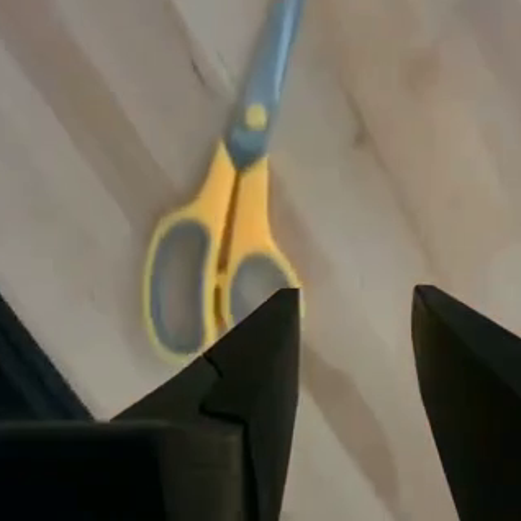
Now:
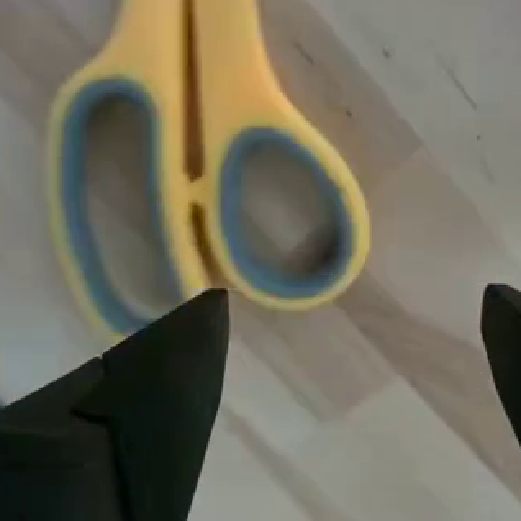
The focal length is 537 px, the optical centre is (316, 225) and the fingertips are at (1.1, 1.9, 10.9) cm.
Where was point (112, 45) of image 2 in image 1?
[196, 204]
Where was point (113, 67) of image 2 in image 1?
[194, 214]
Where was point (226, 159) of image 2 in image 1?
[239, 266]
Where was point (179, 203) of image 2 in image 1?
[210, 285]
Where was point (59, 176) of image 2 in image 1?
[153, 264]
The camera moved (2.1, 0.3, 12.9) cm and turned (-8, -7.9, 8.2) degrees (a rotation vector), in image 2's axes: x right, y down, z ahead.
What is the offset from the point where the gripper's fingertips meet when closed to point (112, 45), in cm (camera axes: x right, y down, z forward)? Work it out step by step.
Match in image 1: (196, 204)
Lens distortion: small
With the camera's turn undone = (196, 204) rotated by (8, 7.9, -8.2) degrees = (264, 141)
Shift in x = 264 - 112 = 152 px
Pixels from centre = 264 - 316 = -52 px
Depth = (focal length · move right - pixels from centre · move ahead) / shift = (537 · 2.1 - (-52) · 12.9) / 152 = (1127.7 - (-670.8)) / 152 = 1798.5 / 152 = 11.8 cm
Right of the camera = (x - centre x) · depth / focal length = (112 - 316) · 11.8 / 537 = -4.5 cm
Down from the camera = (y - centre y) · depth / focal length = (45 - 225) · 11.8 / 537 = -4.0 cm
From the fingertips = (right, down, depth) - fingertips = (-4.5, -4.0, 11.8) - (1.1, 1.9, 10.9) = (-5.6, -5.9, 0.9) cm
Would the fingertips close on that exact spot? no
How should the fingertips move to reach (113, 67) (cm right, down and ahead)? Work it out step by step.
Match in image 1: (194, 214)
Lens distortion: small
With the camera's turn undone = (194, 214) rotated by (8, 7.9, -8.2) degrees = (263, 152)
Shift in x = 263 - 113 = 150 px
Pixels from centre = 263 - 316 = -53 px
Depth = (focal length · move right - pixels from centre · move ahead) / shift = (537 · 2.1 - (-53) · 12.9) / 150 = (1127.7 - (-683.7)) / 150 = 1811.4 / 150 = 12.1 cm
Right of the camera = (x - centre x) · depth / focal length = (113 - 316) · 12.1 / 537 = -4.6 cm
Down from the camera = (y - centre y) · depth / focal length = (67 - 225) · 12.1 / 537 = -3.6 cm
From the fingertips = (right, down, depth) - fingertips = (-4.6, -3.6, 12.1) - (1.1, 1.9, 10.9) = (-5.7, -5.5, 1.2) cm
Would the fingertips close on that exact spot? no
